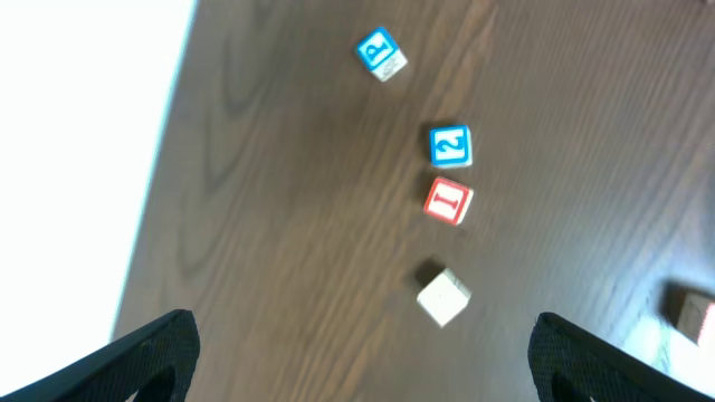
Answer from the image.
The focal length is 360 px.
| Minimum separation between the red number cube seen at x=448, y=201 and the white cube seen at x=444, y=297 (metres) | 0.040 |
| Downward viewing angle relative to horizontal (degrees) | 67 |
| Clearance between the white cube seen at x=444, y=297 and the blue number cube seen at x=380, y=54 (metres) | 0.177 |
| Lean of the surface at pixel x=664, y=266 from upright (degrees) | 90 |
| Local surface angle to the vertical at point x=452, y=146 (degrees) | 89 |
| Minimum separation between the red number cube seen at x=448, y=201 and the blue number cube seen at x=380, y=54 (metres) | 0.107 |
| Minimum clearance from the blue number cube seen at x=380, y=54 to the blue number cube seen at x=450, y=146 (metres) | 0.072 |
